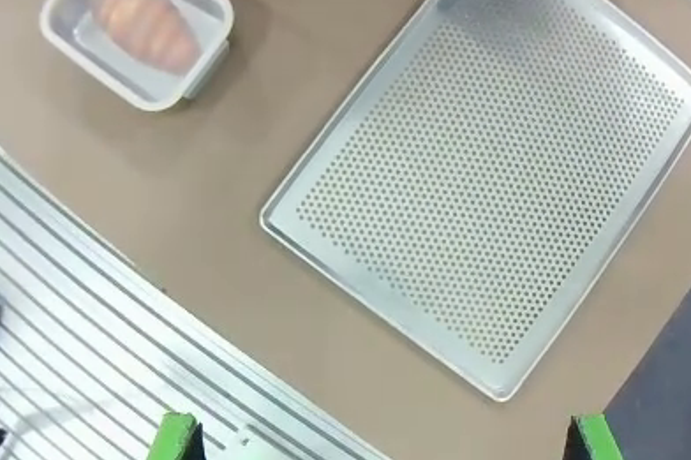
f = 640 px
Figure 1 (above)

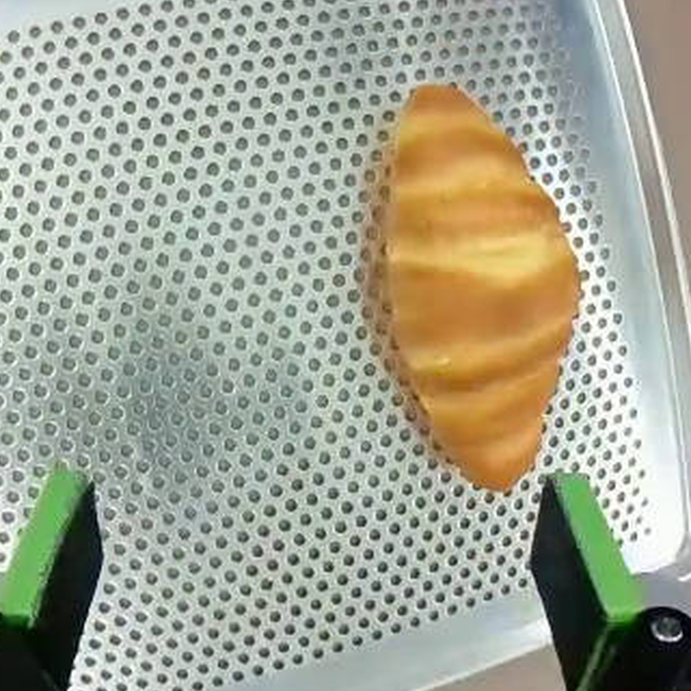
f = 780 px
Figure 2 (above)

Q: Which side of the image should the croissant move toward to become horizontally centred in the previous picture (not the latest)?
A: right
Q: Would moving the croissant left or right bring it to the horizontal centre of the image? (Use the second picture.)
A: left
